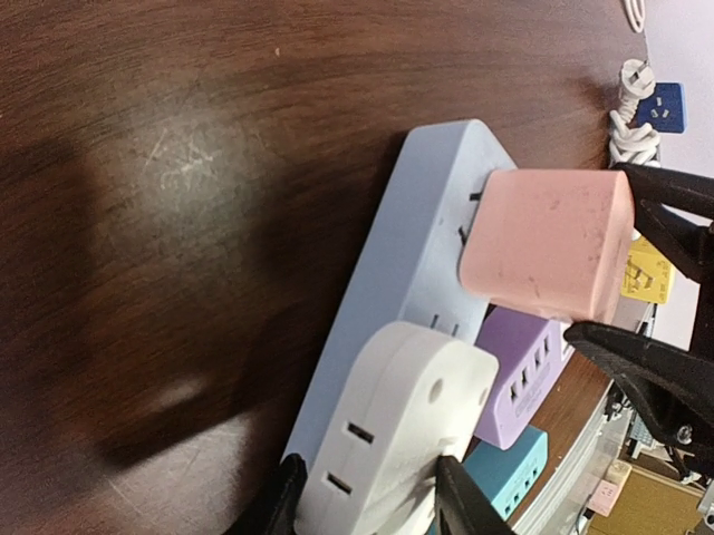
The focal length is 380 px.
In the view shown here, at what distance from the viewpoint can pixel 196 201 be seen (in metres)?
0.087

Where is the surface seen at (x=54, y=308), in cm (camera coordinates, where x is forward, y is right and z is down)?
(6.8, -7.4, 0.7)

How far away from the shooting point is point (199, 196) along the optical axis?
8.7 cm

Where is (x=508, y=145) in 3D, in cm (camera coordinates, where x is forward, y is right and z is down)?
(16.6, 6.9, -6.5)

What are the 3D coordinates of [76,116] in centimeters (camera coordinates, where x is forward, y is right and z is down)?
(6.3, -6.7, -3.7)

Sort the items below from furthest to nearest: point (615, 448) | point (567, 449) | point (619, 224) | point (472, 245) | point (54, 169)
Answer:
point (615, 448), point (567, 449), point (472, 245), point (619, 224), point (54, 169)

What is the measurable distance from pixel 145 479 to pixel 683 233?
0.195 metres

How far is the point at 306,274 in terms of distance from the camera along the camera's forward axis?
4.40 inches

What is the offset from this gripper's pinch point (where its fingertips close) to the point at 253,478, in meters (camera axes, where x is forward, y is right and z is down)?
(0.019, -0.039, 0.015)

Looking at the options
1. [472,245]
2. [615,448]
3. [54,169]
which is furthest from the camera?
[615,448]

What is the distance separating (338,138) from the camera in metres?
0.109

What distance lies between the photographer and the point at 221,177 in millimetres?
90

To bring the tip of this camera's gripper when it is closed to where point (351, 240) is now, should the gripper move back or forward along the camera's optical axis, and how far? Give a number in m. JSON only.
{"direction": "forward", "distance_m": 0.027}

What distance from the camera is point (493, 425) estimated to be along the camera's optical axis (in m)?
0.148

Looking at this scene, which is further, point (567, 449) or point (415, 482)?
point (567, 449)

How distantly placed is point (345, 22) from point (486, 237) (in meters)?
0.081

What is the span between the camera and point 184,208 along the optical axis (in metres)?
0.086

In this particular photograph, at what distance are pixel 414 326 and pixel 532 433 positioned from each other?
0.165 metres

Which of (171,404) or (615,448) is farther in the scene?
(615,448)

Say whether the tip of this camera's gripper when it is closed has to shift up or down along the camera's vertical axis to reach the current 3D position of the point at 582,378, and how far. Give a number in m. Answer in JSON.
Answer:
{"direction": "down", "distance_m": 0.048}

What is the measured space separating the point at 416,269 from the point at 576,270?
4.2 cm

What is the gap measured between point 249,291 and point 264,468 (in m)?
0.063

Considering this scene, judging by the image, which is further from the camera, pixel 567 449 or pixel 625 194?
pixel 567 449

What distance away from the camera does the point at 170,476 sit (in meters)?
0.093

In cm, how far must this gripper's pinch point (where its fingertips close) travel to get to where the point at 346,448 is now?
2.6

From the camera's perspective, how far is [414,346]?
0.076 m
